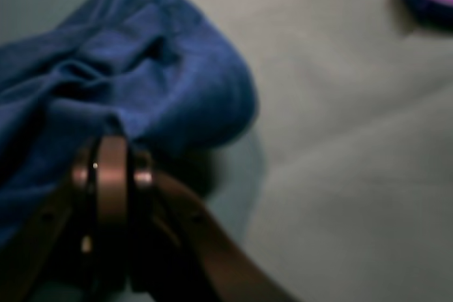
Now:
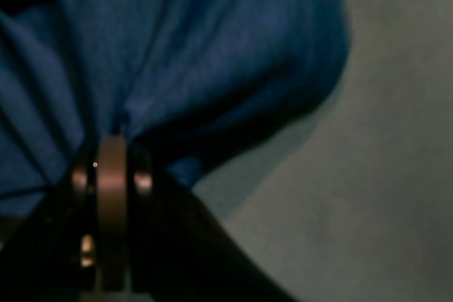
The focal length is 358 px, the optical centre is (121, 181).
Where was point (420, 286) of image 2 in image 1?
out of view
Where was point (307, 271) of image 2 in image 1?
out of view
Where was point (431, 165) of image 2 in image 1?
out of view
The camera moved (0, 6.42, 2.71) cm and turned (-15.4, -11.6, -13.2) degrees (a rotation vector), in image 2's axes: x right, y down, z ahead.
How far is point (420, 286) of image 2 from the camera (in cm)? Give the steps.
Match in image 1: out of view, so can't triangulate
Depth by eye ~ 11.1 cm
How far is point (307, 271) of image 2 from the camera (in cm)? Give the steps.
Match in image 1: out of view, so can't triangulate
Depth by eye ~ 12.4 cm
